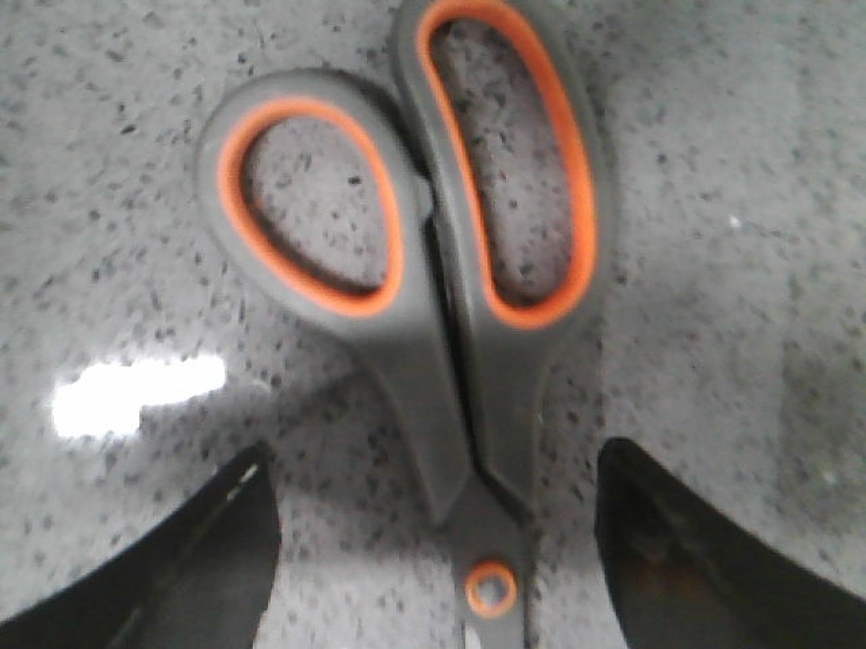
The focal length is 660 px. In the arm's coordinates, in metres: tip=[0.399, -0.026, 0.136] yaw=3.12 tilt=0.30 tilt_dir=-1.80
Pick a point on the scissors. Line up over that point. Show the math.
Scissors: at (464, 388)
Where the gripper would land: (435, 458)
Offset right in the picture ≈ 0.007 m
Offset up in the picture ≈ 0.014 m
Picture right, in the arm's axes = (cos(yaw), sin(yaw)) = (cos(3.12), sin(3.12)) = (-1.000, 0.022)
Picture up, in the arm's axes = (-sin(yaw), cos(yaw)) = (-0.022, -1.000)
Move = offset right · picture right + offset up · picture up = 0.007 · (-1.000, 0.022) + 0.014 · (-0.022, -1.000) = (-0.007, -0.014) m
Goal = tip + move = (0.399, -0.026) + (-0.007, -0.014) = (0.392, -0.040) m
Length of the move = √((-0.007)² + (-0.014)²) = 0.016 m
Lined up to begin with (within 0.02 m)? 0.016 < 0.02, so yes
